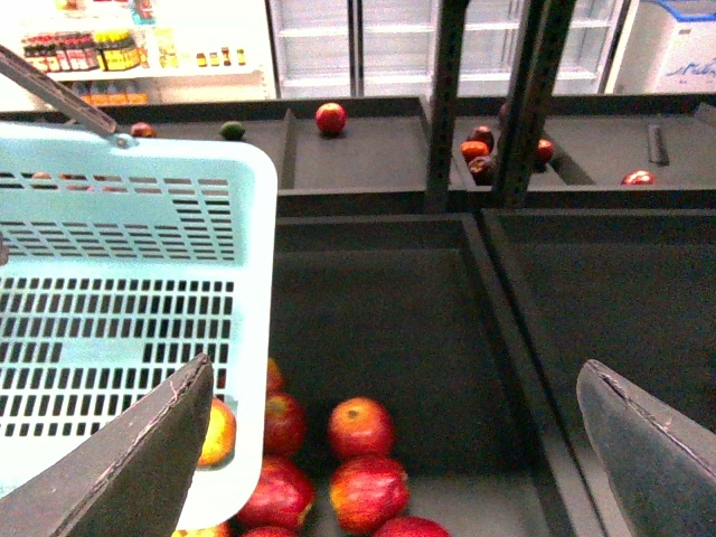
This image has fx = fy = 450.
Estimate the distance between the camera and point (228,270).
[A] 9.0cm
[B] 29.7cm
[C] 16.3cm
[D] 54.0cm
[D] 54.0cm

Can you tell if the basket @ (124,291) is more than 23cm away from the camera?
[A] No
[B] Yes
[B] Yes

What depth would a depth sensor at the camera report for point (351,506)?
[A] 25.7cm
[B] 44.2cm
[C] 75.8cm
[B] 44.2cm

camera distance: point (162,341) less than point (87,451)?
[A] Yes
[B] No
[B] No

camera to point (697,512) distance pls
[A] 2.2cm
[B] 1.2cm
[C] 6.9cm
[D] 3.9cm
[C] 6.9cm

Measure the straight-line distance from point (228,270) to the basket @ (124,291).
[A] 2.1cm
[B] 6.7cm
[C] 3.8cm
[D] 11.9cm
[D] 11.9cm

Depth of point (99,247) from the viewer?
[A] 49.6cm
[B] 30.3cm
[C] 18.5cm
[A] 49.6cm

How far away does point (273,434) sit from the point where this was shot?
[A] 48.4cm
[B] 92.9cm
[C] 342.0cm
[D] 178.3cm
[A] 48.4cm

